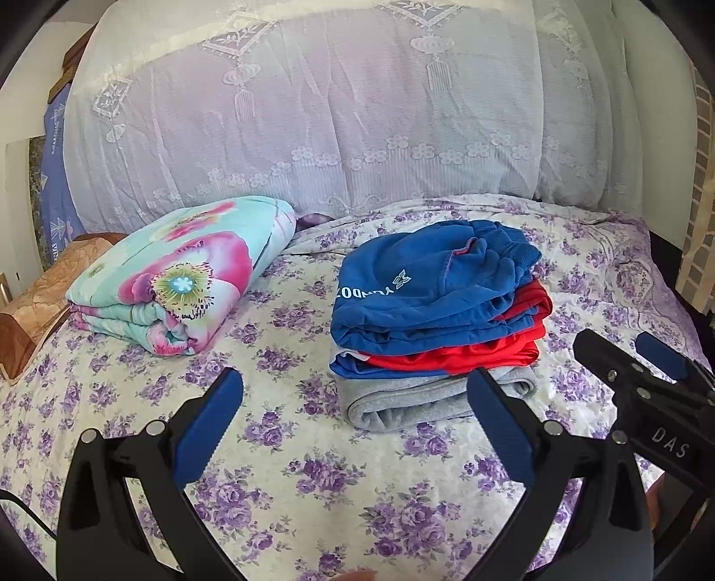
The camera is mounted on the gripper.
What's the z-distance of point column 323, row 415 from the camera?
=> 10.4 in.
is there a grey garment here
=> Yes.
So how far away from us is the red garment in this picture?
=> 9.2 in.
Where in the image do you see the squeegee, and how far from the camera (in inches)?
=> I don't see any squeegee in this image.
